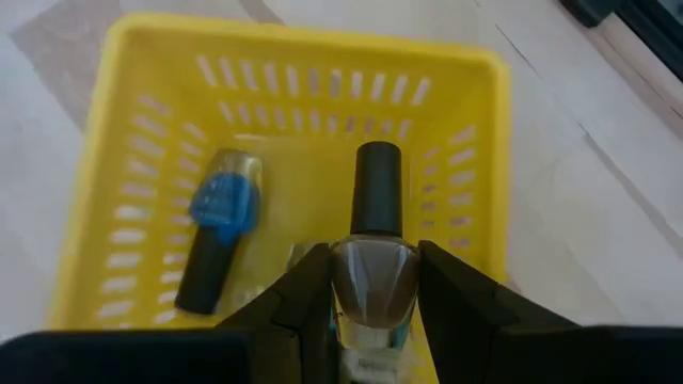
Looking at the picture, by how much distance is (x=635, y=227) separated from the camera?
6.16 inches

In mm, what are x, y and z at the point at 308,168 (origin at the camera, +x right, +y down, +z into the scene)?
(-15, -12, 151)

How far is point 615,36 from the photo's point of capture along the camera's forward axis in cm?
17.1

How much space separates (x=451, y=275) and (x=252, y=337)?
0.184 feet

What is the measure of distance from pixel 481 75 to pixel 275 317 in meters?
0.091

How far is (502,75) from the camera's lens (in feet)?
0.331

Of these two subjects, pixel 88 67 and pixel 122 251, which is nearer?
pixel 122 251

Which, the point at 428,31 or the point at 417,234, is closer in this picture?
the point at 417,234

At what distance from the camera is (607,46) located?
0.170m

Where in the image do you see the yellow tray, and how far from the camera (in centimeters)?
[128,63], 9.9 centimeters

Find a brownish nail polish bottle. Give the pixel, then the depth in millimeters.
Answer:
(376, 271), 93 millimeters

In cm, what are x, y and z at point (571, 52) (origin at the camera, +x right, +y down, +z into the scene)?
(11.3, -7.1, 16.9)

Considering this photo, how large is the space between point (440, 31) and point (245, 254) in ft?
0.454

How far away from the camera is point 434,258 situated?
3.56 inches

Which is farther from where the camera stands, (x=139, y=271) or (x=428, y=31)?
(x=428, y=31)

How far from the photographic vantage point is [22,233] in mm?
144

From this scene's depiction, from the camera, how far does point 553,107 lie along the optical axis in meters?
0.164

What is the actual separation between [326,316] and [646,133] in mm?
179

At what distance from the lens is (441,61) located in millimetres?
103
